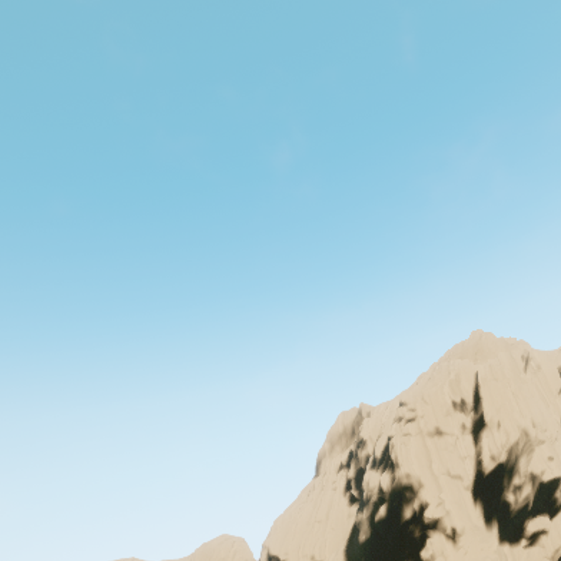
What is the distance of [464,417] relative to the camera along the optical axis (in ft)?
154

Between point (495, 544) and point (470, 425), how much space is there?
38.1 ft

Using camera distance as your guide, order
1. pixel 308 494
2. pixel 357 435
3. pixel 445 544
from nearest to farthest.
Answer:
pixel 445 544
pixel 357 435
pixel 308 494

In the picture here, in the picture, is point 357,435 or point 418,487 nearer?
point 418,487

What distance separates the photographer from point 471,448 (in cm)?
4552

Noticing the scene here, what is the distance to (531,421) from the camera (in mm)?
46780

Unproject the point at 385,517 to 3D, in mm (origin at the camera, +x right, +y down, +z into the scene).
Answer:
(10790, 23736, 45626)

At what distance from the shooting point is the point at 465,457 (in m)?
45.5

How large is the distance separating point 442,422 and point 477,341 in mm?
28702

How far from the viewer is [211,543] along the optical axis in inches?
2786

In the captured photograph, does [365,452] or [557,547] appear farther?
[365,452]

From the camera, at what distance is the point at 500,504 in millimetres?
45751

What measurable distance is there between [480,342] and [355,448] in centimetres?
2590

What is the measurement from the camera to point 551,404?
5641cm

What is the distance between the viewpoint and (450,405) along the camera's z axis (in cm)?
4630

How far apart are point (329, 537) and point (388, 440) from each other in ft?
55.6

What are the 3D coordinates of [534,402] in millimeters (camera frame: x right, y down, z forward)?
(28508, 13725, 49047)

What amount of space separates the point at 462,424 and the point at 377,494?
11.5 metres

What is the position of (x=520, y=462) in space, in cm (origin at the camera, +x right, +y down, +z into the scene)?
(2491, 1888, 4567)

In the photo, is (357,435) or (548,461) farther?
(357,435)

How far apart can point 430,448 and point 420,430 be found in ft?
6.39

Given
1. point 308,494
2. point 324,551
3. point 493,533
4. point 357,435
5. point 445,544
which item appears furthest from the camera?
point 308,494

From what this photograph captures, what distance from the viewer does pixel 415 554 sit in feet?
143
